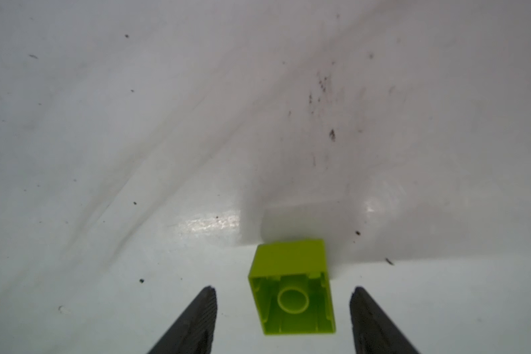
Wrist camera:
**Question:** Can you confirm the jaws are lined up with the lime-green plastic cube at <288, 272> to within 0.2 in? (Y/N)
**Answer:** N

